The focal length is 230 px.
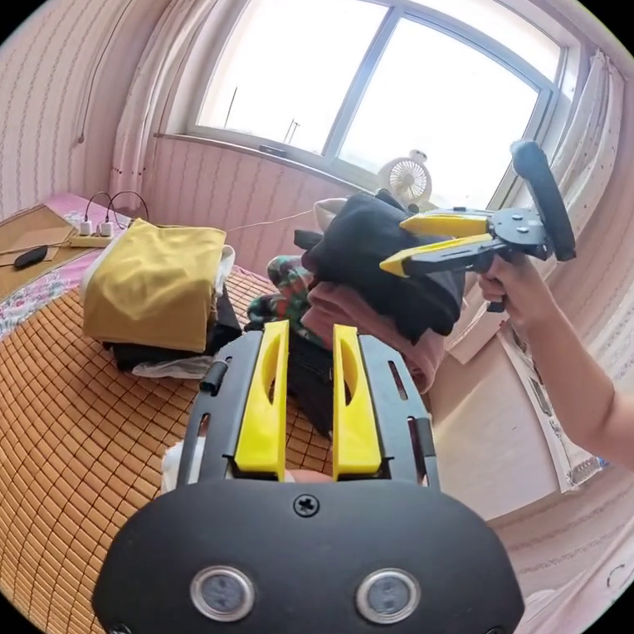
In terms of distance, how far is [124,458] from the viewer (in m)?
0.302

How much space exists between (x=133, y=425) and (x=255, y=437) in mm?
498

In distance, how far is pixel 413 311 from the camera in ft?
1.165

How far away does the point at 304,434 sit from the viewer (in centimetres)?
49.5

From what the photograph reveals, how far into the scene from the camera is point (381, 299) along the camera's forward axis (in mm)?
384

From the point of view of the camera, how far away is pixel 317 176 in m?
1.196

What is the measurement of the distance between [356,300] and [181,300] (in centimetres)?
32.8

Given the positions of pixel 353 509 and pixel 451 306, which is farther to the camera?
pixel 451 306

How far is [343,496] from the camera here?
0.046 metres

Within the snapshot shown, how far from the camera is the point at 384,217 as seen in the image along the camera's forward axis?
39.4cm

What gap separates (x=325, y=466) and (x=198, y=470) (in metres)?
0.490

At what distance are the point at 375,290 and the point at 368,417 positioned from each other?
12.86 inches

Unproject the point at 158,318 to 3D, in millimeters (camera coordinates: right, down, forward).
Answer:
(-298, 1, 379)

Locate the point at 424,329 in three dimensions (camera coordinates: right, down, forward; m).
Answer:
(0.181, 0.021, 0.369)

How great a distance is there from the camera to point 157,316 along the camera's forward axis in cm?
37.7

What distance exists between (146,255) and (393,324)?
1.855ft

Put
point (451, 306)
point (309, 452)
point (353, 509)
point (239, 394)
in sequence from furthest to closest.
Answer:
point (309, 452), point (451, 306), point (239, 394), point (353, 509)

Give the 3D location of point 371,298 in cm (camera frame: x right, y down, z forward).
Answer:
(9.3, -3.2, 39.2)

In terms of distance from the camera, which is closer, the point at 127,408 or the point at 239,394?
the point at 239,394

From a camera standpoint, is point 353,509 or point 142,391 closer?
point 353,509

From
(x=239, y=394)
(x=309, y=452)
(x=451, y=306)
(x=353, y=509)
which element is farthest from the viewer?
(x=309, y=452)

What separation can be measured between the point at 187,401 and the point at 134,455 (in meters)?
0.170

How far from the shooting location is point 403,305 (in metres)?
0.362
